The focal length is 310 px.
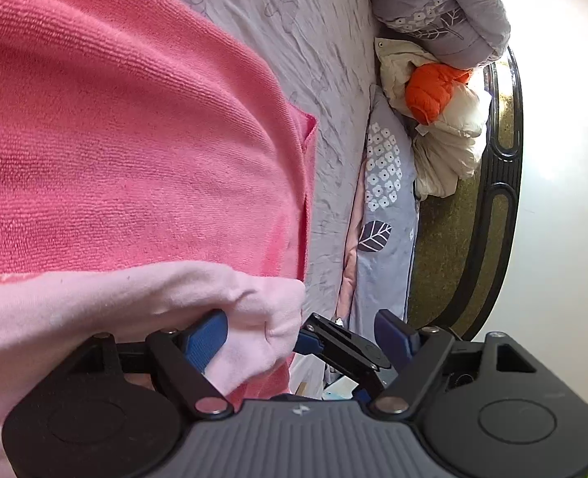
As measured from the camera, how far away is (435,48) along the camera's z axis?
0.574 metres

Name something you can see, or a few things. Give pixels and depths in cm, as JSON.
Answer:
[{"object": "towel", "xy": [116, 139], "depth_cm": 7.8}, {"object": "rolled quilt", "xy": [437, 12], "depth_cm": 45.8}, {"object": "flowered pillow", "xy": [384, 205], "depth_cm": 62.5}, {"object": "garment", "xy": [177, 296], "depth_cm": 10.5}, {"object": "dark headboard", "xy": [503, 160], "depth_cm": 82.7}]

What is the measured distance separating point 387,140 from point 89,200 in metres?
0.642

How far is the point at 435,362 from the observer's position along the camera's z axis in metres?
0.074

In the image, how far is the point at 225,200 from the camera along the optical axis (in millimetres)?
151

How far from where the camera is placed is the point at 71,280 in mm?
68

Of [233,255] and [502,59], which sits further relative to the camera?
[502,59]

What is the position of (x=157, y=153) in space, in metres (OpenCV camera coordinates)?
(-0.048, -0.030, 0.099)

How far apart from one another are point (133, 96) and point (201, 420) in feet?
0.295

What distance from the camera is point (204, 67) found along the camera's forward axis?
10.8 centimetres

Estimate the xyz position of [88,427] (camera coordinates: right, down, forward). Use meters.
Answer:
(-0.045, 0.040, 0.046)

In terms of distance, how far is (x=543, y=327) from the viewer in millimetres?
856

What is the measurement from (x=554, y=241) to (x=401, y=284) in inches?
26.66

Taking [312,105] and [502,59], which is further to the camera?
[502,59]

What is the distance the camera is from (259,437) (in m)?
0.052

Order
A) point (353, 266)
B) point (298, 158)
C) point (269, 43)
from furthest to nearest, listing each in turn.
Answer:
point (353, 266) > point (298, 158) > point (269, 43)

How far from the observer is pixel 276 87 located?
162mm

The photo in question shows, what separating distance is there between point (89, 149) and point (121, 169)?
0.015 m
